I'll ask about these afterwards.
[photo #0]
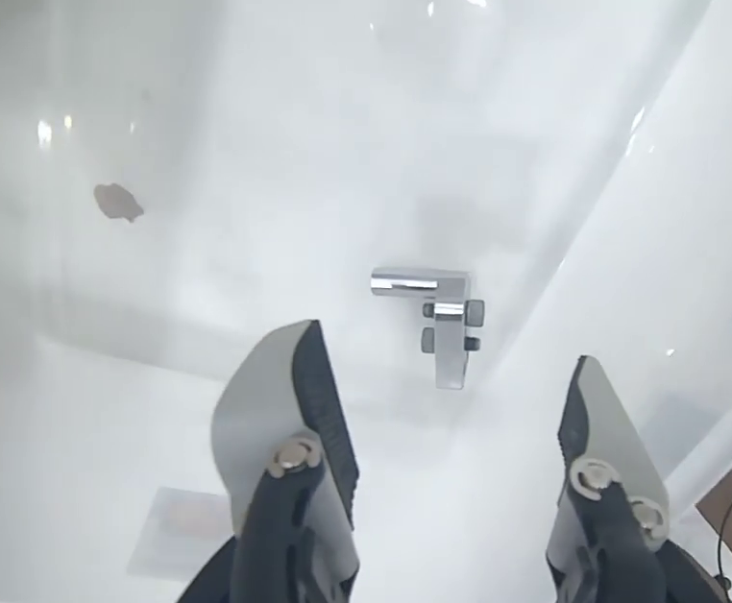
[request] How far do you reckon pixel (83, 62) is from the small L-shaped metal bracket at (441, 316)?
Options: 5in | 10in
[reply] 5in
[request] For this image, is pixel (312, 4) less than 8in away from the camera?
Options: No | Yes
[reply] Yes
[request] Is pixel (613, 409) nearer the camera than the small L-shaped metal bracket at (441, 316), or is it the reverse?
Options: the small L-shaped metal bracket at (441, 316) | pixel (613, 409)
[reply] pixel (613, 409)
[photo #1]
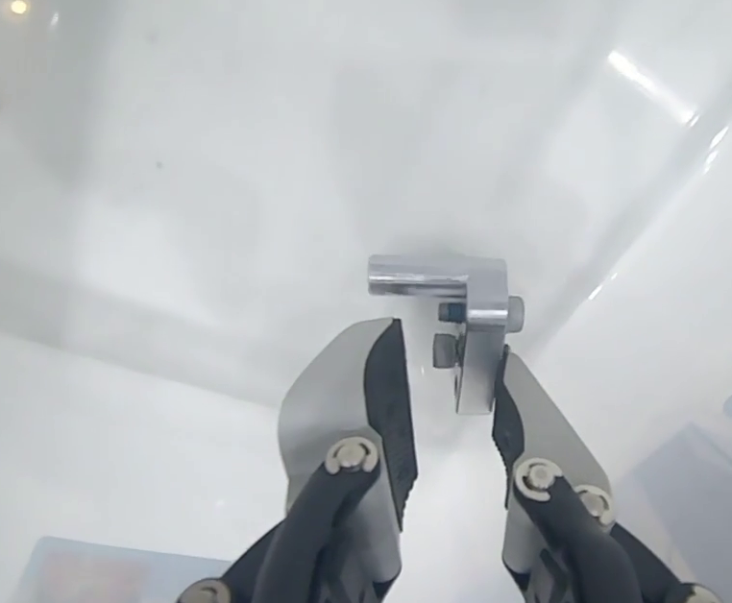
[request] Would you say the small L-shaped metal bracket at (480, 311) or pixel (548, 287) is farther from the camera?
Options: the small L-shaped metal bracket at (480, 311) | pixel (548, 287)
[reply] pixel (548, 287)
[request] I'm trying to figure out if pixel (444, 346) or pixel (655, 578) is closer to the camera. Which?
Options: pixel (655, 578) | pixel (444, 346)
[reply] pixel (655, 578)
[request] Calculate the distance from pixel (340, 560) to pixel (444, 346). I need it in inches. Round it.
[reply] 3in
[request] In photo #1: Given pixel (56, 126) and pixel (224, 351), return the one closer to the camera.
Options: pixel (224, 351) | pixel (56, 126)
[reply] pixel (56, 126)
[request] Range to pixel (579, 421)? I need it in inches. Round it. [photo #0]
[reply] 4in
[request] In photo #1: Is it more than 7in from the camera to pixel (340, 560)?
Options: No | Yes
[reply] No
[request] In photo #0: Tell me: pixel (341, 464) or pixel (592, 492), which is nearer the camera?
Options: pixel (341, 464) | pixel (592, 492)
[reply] pixel (592, 492)
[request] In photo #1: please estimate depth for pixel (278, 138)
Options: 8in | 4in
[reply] 4in
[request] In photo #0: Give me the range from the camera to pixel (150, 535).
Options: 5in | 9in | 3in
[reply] 9in
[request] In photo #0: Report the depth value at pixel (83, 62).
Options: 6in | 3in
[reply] 6in
